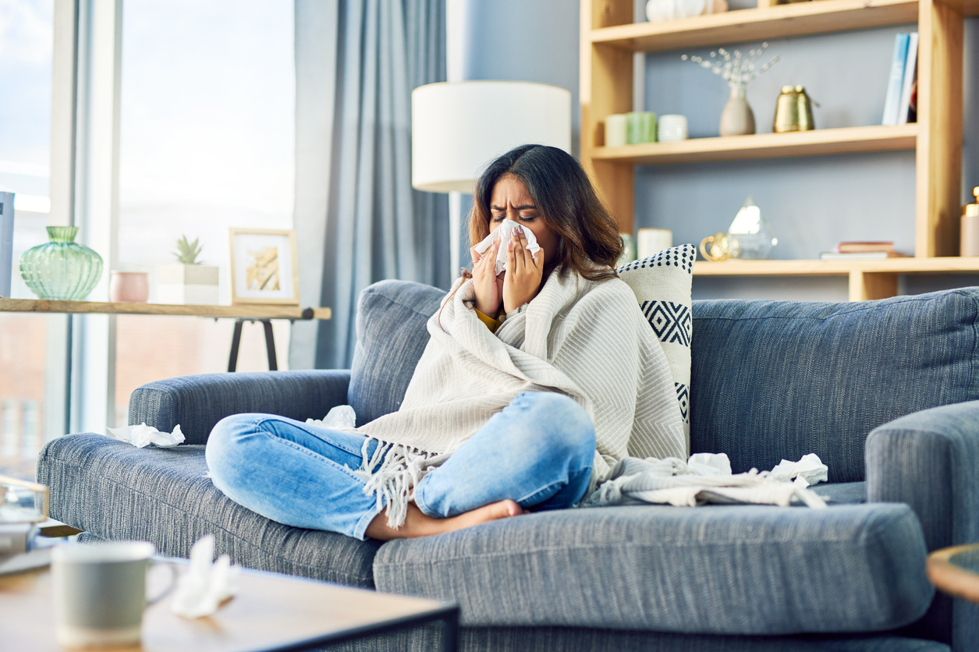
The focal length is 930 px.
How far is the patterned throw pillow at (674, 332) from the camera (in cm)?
175.3
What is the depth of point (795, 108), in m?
3.05
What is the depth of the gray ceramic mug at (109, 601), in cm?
72.7
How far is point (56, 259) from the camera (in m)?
2.41
